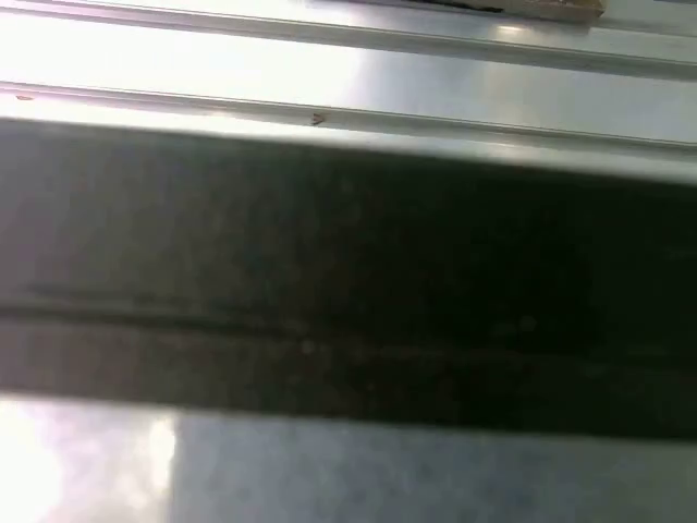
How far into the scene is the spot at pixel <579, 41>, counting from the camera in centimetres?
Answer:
~20.5 cm
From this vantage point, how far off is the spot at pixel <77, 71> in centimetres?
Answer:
~19.5 cm
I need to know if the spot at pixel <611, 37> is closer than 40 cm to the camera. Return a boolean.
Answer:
true
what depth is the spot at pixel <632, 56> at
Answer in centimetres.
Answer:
~20.6 cm
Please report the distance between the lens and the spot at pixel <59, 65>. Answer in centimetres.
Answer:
~19.5 cm
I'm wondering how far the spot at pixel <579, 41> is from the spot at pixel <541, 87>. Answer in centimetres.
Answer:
~2.9 cm
